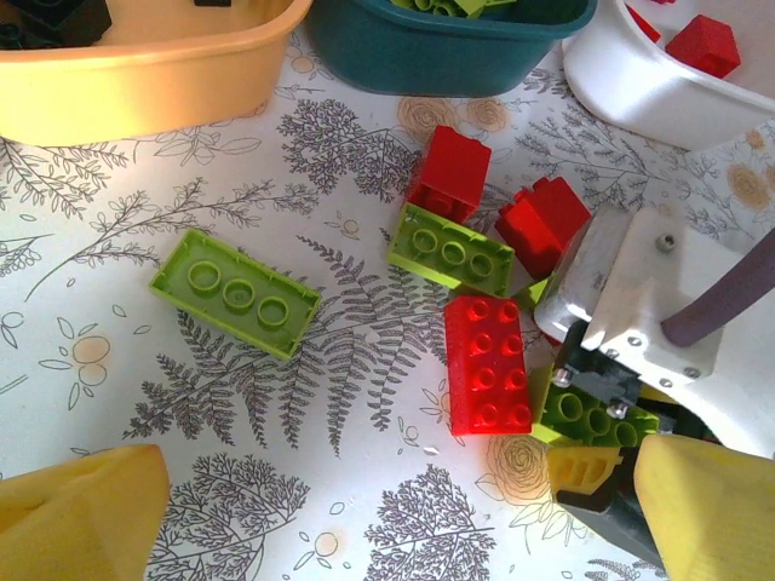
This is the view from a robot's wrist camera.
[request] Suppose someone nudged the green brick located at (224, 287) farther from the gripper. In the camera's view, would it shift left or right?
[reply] Left
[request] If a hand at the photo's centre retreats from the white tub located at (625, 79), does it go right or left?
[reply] Left
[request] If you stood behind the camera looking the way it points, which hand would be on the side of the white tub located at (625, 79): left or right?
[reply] Right
